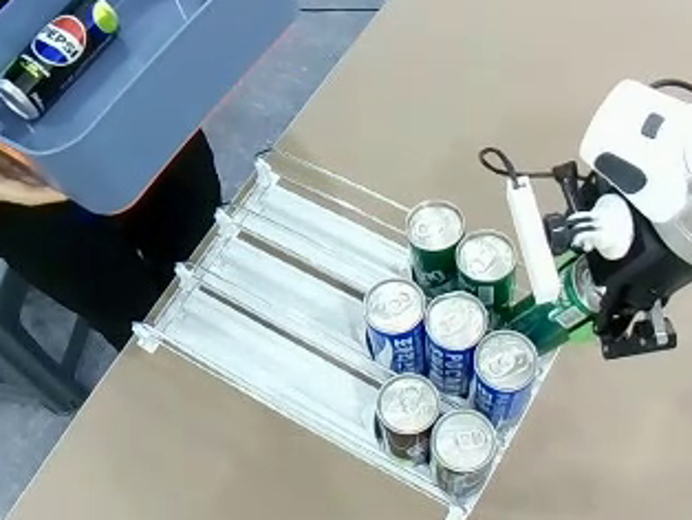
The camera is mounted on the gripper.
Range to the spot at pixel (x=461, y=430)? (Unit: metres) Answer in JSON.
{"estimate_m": 0.611}
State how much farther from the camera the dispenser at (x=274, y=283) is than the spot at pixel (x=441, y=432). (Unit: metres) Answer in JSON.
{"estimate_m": 0.212}
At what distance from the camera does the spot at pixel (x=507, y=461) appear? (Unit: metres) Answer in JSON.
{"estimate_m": 0.719}
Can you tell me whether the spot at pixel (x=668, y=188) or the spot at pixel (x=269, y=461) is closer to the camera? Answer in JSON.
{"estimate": "spot at pixel (x=668, y=188)"}
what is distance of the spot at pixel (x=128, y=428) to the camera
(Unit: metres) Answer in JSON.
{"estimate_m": 0.767}
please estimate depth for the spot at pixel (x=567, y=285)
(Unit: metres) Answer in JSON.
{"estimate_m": 0.600}
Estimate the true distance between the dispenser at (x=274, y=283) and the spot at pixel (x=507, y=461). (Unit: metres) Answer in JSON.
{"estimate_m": 0.300}
